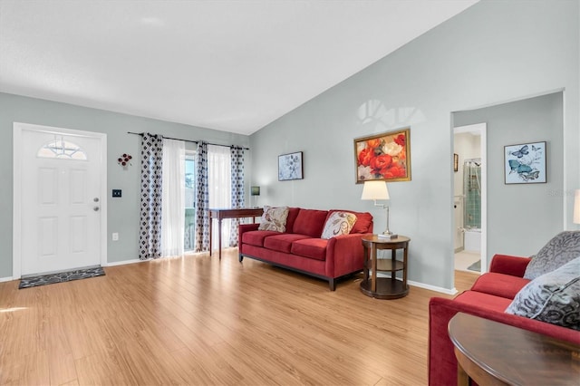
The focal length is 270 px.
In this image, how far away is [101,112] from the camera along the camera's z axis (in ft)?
13.9

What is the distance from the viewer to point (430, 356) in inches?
52.6

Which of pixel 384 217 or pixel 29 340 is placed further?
pixel 384 217

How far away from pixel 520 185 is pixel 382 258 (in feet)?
6.49

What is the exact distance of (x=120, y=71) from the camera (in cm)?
326

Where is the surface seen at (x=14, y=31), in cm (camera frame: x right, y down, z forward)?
(-250, -147, 249)

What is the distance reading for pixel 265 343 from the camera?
2057 millimetres

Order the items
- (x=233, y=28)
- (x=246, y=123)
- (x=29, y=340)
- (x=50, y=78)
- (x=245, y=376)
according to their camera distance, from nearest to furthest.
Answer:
(x=245, y=376)
(x=29, y=340)
(x=233, y=28)
(x=50, y=78)
(x=246, y=123)

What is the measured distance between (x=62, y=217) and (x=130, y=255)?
1.09 metres

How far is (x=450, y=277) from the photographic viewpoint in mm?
3094

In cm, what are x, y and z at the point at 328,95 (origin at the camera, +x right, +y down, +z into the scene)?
(61, -154, 436)

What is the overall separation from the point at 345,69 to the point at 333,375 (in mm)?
3583

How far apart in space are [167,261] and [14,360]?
273 cm

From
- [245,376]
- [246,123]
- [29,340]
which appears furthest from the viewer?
[246,123]

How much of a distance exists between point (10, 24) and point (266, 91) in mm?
2760

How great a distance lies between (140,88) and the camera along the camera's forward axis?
3699mm

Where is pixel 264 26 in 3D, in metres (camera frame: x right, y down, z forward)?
(-0.26, -1.70, 2.80)

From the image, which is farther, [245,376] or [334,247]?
[334,247]

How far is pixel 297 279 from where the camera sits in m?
3.66

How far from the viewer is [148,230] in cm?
459

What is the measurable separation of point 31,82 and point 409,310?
502cm

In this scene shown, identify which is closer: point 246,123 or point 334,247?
point 334,247

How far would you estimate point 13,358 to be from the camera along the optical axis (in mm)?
1888
